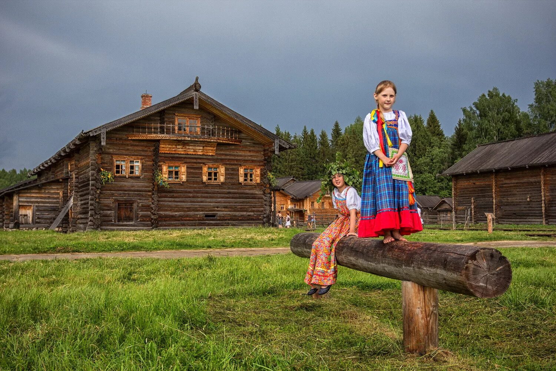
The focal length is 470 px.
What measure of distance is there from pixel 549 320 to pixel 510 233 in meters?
17.9

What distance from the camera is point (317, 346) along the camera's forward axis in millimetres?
4023

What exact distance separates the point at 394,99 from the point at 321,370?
2901 millimetres

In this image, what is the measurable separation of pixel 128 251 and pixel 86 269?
16.6ft

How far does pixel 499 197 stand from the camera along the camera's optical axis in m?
35.4

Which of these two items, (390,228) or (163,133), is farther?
(163,133)

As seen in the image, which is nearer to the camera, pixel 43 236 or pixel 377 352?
pixel 377 352

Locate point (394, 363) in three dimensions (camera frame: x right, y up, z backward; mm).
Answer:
(908, -1378, -3631)

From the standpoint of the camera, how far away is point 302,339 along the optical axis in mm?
4188

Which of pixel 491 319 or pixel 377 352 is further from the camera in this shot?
pixel 491 319

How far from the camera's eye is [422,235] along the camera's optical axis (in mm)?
19500

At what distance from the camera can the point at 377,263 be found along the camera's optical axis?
4.59m

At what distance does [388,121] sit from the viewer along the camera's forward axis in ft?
16.2

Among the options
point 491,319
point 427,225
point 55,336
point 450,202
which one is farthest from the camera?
point 450,202

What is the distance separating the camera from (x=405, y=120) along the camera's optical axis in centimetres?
495

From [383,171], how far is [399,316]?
5.69 ft

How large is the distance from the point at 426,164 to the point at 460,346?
68964mm

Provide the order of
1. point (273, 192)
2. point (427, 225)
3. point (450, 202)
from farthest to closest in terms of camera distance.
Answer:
point (450, 202) > point (427, 225) > point (273, 192)

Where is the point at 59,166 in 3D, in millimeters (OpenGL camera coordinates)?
(-14567, 1246, -31109)

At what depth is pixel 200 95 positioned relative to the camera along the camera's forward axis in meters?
23.2

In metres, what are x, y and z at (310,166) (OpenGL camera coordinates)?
(5.53, 3.25, -79.69)

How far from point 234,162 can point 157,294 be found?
19.6 metres

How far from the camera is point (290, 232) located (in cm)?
2038
